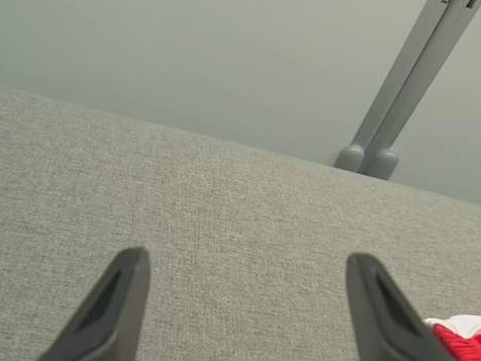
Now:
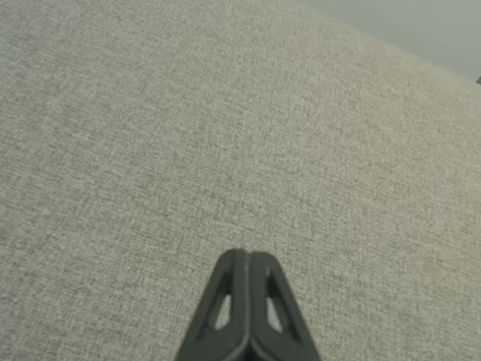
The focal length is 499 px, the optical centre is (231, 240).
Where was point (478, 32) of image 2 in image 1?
[346, 90]
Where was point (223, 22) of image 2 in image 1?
[37, 202]
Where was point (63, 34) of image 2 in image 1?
out of view
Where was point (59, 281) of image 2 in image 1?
out of view
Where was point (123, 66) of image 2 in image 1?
out of view
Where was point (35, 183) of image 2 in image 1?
out of view
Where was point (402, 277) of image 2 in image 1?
out of view
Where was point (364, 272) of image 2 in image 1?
out of view
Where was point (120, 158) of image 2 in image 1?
out of view
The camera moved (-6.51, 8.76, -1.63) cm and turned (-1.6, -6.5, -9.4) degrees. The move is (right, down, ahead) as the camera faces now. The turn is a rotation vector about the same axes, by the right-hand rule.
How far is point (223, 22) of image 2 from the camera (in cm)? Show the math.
Match in image 1: (37, 202)
Lens distortion: small
Without the rotation = (37, 202) rotated by (1.6, 6.5, 9.4) degrees = (108, 164)
Shift in y = 164 - 22 = 142 px
Pixels from centre = 164 - 240 = -76 px
Depth = (focal length * move down - pixels from centre * move ahead) / shift = (499 * 8.76 - (-76) * (-1.63)) / 142 = (4371.24 - 123.88) / 142 = 4247.36 / 142 = 29.9 cm
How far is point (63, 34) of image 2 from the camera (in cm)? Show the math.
Match in image 1: out of view, so can't triangulate
Depth: about 23.9 cm
